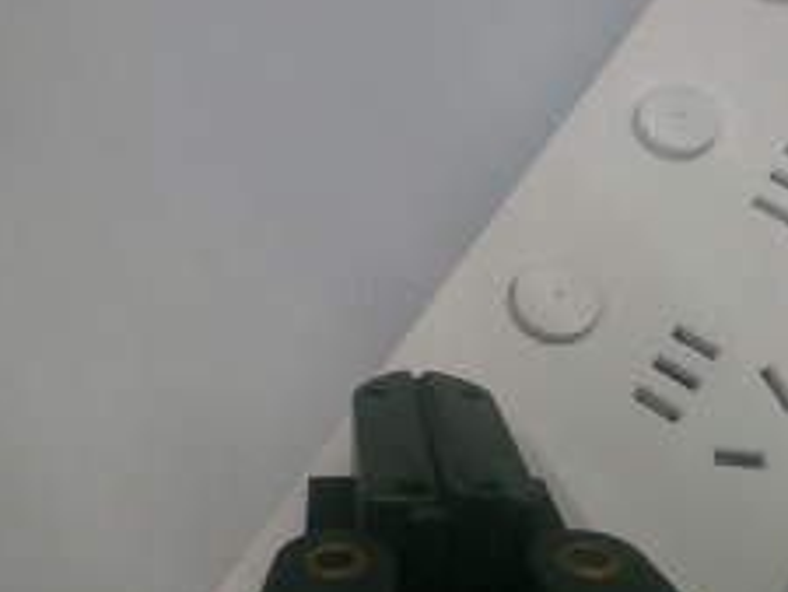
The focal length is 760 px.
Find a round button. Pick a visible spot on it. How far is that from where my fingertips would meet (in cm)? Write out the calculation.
Where the fingertips would meet: at (395, 432), depth: about 11.2 cm
Round button: at (555, 292), depth: about 12.3 cm
Forward = object depth - fingertip depth = 12.3 - 11.2 = 1.1 cm
Right of the fingertips: about 2.7 cm
Down from the fingertips: about -2.2 cm
Total distance = sqrt(forward^2 + right^2 + down^2) = sqrt(1.1^2 + 2.7^2 + (-2.2)^2) = 3.7 cm
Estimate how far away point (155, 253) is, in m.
0.16
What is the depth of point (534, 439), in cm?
11.7
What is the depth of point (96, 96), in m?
0.18
